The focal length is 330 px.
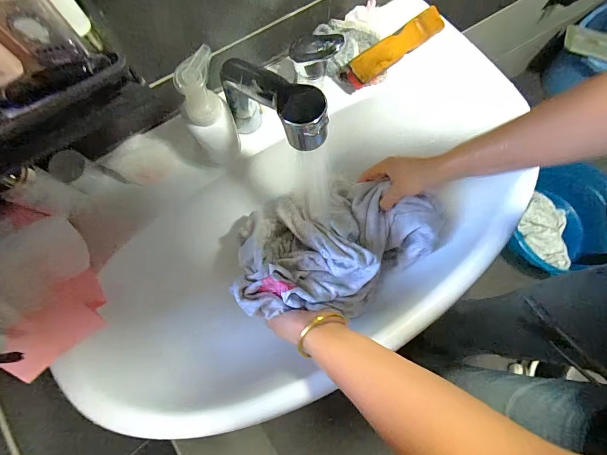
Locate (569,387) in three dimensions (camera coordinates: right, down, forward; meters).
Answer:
(0.411, 0.247, 0.509)

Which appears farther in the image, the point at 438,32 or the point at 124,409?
the point at 438,32

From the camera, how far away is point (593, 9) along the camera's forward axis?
123.7 cm

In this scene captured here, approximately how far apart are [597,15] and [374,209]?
1.473m

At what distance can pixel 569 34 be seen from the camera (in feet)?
4.103

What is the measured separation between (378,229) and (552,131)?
0.796 feet

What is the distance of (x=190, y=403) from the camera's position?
421 mm

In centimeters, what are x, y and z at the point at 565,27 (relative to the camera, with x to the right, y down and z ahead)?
(101.0, -77.2, 127.1)

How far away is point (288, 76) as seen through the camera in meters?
0.559

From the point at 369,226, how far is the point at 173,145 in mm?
324

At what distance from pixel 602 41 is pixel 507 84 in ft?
3.628

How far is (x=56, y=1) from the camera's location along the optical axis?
25.7cm

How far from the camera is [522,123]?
390mm

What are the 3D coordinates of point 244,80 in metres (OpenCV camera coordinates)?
(-0.066, -0.165, 0.368)

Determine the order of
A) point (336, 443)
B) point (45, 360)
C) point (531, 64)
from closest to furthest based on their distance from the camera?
point (45, 360)
point (336, 443)
point (531, 64)

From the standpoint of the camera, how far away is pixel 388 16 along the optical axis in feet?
1.862

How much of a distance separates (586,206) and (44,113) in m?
1.585

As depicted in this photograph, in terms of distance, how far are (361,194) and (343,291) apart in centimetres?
16.1

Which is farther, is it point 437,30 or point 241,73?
point 437,30

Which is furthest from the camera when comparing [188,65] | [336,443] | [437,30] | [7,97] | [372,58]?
[336,443]

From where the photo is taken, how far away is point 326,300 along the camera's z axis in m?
0.449

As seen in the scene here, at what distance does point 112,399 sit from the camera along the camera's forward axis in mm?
399
